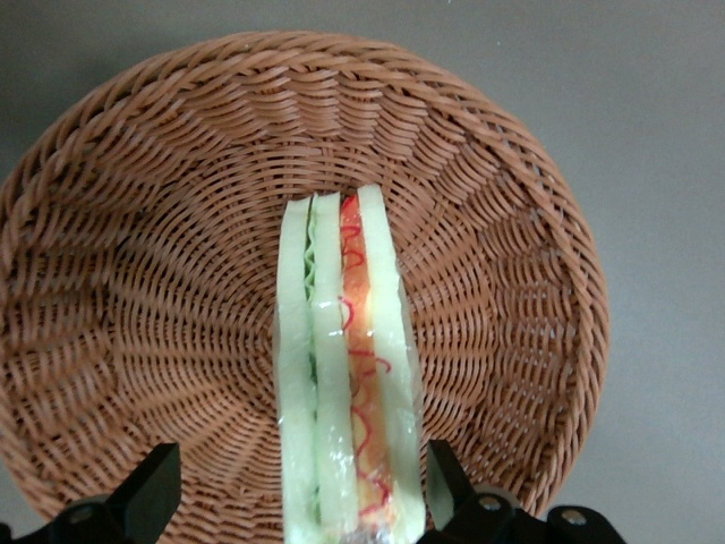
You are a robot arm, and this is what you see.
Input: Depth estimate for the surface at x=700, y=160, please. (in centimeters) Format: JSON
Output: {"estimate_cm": 25.2}
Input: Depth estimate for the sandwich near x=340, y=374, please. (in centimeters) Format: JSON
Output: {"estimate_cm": 16.2}
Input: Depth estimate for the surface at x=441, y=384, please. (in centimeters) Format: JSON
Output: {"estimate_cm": 25.1}
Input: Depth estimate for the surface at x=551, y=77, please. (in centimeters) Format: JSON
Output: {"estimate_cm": 23.7}
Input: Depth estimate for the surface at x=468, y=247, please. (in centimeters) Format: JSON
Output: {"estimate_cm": 23.8}
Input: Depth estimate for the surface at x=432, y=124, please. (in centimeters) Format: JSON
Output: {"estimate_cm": 19.3}
